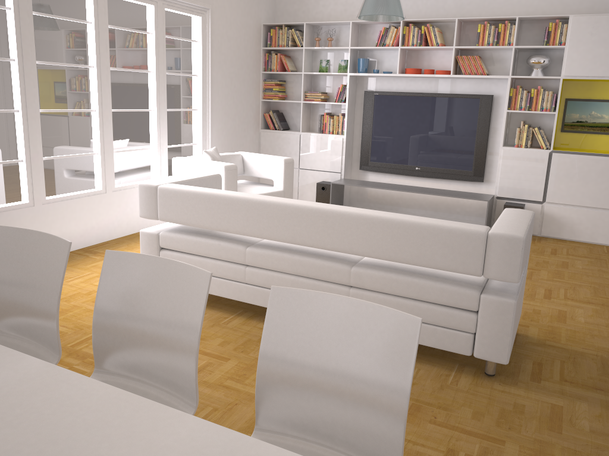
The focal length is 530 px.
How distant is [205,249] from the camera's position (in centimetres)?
365

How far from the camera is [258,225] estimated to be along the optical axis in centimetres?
340

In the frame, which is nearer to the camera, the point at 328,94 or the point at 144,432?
the point at 144,432

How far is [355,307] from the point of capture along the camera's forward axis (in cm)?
155

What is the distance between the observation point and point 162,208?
375 centimetres

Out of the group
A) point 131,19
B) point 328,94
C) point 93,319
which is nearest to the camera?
point 93,319

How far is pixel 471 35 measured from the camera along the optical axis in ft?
21.1

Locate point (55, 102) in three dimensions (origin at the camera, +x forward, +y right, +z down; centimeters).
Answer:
(466, -220, -101)

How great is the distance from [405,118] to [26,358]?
6.02 m

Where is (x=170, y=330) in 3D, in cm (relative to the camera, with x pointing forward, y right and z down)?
(180, -46, 39)

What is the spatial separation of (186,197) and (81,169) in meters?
1.92

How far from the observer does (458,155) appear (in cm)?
669

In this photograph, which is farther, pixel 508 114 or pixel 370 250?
pixel 508 114

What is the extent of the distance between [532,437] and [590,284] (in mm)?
2630

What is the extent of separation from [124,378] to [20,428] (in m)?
0.70

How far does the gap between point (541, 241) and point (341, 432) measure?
518 cm

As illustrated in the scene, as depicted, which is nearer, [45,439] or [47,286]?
[45,439]

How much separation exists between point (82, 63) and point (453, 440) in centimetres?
440

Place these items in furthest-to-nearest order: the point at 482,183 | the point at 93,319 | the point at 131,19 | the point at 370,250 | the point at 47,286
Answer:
the point at 482,183 → the point at 131,19 → the point at 370,250 → the point at 47,286 → the point at 93,319

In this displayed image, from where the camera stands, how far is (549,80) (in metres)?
6.15

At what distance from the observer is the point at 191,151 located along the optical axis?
644cm

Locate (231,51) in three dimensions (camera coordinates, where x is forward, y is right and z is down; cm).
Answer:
(681, -94, -213)

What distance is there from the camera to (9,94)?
168 inches
